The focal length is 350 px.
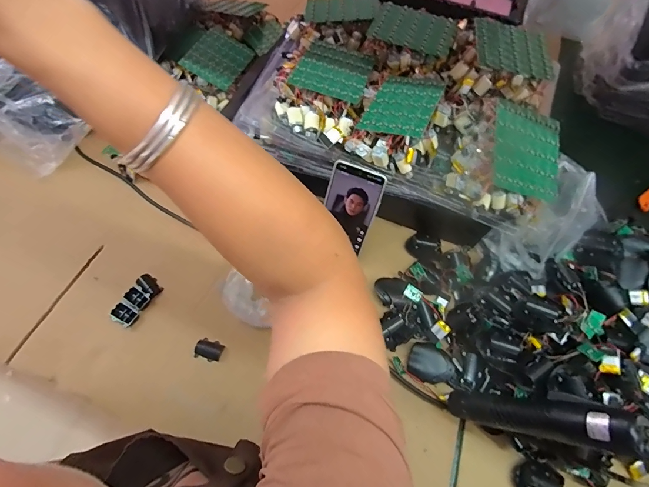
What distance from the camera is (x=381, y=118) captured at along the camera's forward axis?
48.1 centimetres

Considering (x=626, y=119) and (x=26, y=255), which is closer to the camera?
(x=26, y=255)

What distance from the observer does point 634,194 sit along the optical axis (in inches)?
28.34

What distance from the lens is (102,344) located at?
1.572 feet

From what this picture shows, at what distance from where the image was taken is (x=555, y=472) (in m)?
0.45

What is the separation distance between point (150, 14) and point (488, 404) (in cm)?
85.8

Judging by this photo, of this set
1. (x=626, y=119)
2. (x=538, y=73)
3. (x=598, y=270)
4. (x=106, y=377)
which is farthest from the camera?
(x=626, y=119)

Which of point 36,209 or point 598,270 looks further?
point 36,209

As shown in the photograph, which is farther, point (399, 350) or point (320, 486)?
point (399, 350)

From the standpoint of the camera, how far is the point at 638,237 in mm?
552

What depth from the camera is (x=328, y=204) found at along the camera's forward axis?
53.2cm

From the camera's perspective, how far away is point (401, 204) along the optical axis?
0.64m

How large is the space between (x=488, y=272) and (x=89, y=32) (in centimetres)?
55.8

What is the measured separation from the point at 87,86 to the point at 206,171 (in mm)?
76

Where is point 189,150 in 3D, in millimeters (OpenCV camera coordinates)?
(-82, -56, 211)

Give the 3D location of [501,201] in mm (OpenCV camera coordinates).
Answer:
(240, -57, 473)

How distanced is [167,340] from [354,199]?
13.34 inches

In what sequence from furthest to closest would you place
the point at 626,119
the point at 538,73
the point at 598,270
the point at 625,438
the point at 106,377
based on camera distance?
the point at 626,119 → the point at 538,73 → the point at 598,270 → the point at 106,377 → the point at 625,438

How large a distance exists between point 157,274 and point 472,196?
48.9 cm

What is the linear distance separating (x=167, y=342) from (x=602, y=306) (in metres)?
0.62

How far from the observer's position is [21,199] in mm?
618

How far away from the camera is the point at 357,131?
19.17 inches

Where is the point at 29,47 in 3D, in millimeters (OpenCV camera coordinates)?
(-151, -100, 178)
